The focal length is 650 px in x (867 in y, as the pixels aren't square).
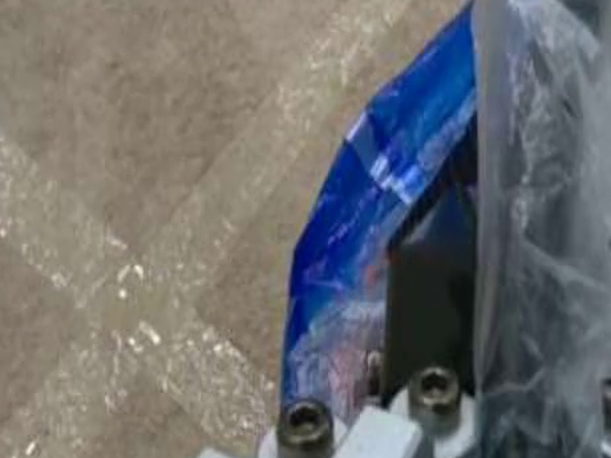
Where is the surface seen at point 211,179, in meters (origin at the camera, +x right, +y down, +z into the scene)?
(-0.064, -0.026, 0.481)

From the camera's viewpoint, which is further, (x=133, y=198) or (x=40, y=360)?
(x=133, y=198)

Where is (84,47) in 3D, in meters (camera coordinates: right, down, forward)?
(-0.156, -0.099, 0.507)

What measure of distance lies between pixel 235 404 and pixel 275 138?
154 millimetres

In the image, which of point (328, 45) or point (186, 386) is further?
point (328, 45)

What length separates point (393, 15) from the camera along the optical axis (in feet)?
1.824

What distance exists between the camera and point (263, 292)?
456 millimetres

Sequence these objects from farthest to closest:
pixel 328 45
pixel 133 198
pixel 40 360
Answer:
1. pixel 328 45
2. pixel 133 198
3. pixel 40 360

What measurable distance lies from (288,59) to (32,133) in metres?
0.184

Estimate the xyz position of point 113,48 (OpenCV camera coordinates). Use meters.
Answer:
(-0.137, -0.099, 0.509)

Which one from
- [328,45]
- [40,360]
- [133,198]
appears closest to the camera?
[40,360]

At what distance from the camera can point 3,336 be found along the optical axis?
16.80 inches

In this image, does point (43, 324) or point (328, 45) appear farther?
point (328, 45)

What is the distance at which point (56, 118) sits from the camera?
0.482 meters

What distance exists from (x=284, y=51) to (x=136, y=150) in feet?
0.421

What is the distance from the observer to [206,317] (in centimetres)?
44.5

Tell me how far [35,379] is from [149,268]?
0.081 meters

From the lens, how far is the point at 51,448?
0.408 m

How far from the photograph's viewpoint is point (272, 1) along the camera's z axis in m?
0.544

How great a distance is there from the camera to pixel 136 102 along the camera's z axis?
1.623ft

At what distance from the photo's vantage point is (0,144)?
471 millimetres

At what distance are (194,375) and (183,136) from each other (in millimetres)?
135

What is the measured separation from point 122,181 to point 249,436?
15.8 cm
